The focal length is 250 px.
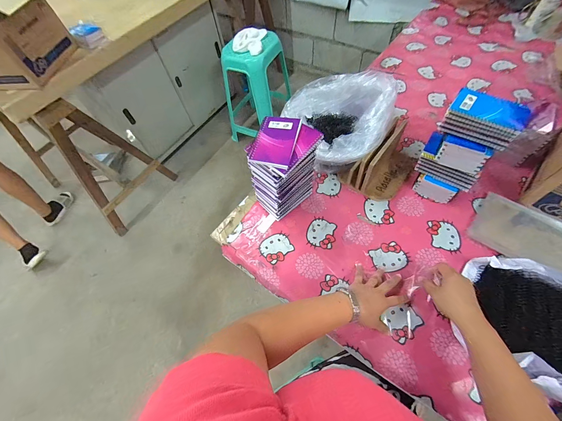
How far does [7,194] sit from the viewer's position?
135.5cm

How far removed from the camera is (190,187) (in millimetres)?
1588

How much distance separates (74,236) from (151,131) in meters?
0.888

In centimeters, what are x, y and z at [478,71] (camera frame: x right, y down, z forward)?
(71.0, -50.1, 89.9)

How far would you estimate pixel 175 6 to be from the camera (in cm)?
127.9

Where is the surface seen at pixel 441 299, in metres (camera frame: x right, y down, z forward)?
(0.298, 0.166, 0.464)

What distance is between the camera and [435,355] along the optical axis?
0.503 metres

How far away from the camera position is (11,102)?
0.849 meters

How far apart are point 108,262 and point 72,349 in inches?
17.56

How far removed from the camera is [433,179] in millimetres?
639

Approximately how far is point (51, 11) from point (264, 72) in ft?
2.822

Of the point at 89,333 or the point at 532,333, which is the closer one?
the point at 532,333

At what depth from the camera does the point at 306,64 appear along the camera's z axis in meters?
1.988

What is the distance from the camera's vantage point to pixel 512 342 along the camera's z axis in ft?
1.581

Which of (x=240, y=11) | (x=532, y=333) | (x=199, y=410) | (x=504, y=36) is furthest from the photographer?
(x=240, y=11)

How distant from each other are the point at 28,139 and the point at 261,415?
2.074m

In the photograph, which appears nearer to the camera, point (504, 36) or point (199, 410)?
point (199, 410)

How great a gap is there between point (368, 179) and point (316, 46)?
65.71 inches

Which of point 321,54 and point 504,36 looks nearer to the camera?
point 504,36

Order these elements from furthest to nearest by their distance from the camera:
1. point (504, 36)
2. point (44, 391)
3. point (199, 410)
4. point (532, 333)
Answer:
point (44, 391), point (504, 36), point (532, 333), point (199, 410)

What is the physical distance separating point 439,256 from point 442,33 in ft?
3.209

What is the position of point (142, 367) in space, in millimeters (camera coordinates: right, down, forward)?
(-645, 732, 1161)

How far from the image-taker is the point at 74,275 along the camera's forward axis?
1410 mm
